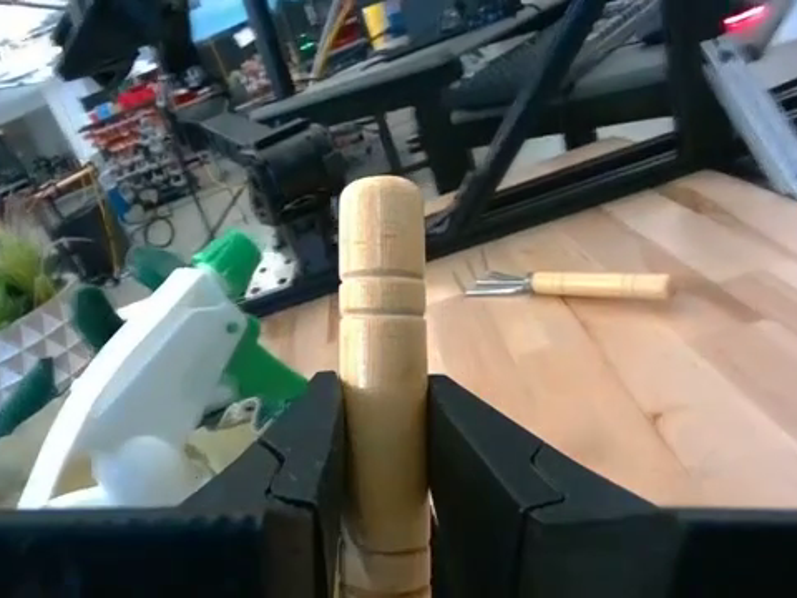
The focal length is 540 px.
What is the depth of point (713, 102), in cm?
43.7
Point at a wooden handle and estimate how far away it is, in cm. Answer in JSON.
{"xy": [379, 339], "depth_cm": 9.7}
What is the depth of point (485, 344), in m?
0.36
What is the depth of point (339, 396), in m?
0.09
